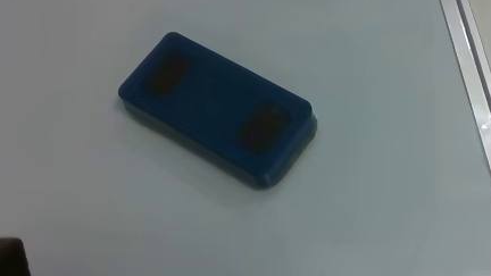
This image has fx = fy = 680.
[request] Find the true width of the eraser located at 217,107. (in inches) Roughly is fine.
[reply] 2 in
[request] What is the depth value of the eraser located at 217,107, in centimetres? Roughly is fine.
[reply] 39 cm
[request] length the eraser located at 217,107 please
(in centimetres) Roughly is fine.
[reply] 11 cm
